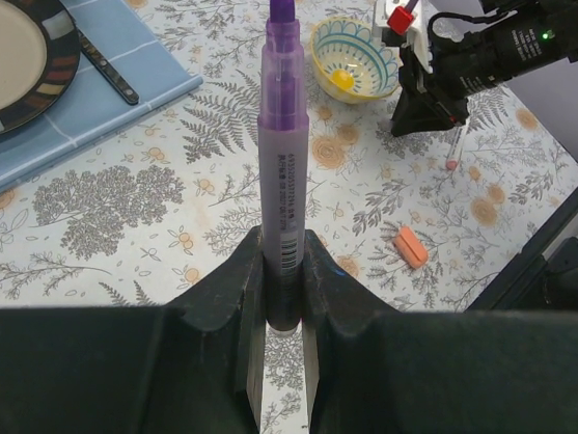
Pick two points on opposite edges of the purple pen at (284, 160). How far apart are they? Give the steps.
Actual size ≈ 1.0 cm
Opposite edges: (259, 160), (306, 160)
Apparent size = 306 - 259 = 47 px
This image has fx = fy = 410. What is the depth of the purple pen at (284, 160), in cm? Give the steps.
Distance = focal length · actual size / apparent size = 410 · 1.0 / 47 = 8.7 cm
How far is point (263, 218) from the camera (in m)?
0.103
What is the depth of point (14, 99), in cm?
37.6
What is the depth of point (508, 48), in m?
0.371
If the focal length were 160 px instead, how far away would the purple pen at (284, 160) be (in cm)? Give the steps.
Distance = focal length · actual size / apparent size = 160 · 1.0 / 47 = 3.4 cm
